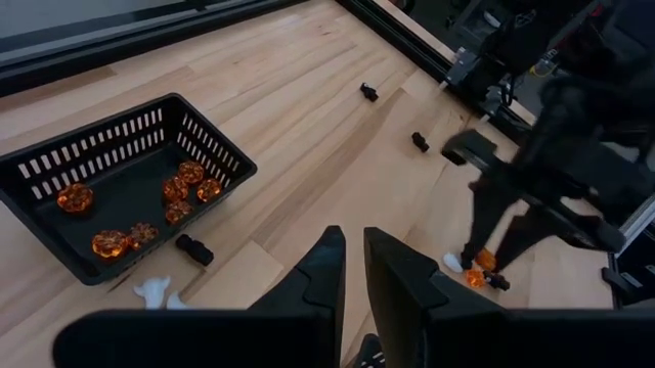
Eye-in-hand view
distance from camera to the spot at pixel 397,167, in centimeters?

approx. 47.7 cm

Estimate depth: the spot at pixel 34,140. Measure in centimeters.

approx. 28.9 cm

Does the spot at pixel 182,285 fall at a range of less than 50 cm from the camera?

yes

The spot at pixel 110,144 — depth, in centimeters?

approx. 28.3 cm

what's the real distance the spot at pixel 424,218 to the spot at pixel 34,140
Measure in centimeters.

approx. 42.3 cm

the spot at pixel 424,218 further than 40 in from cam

no

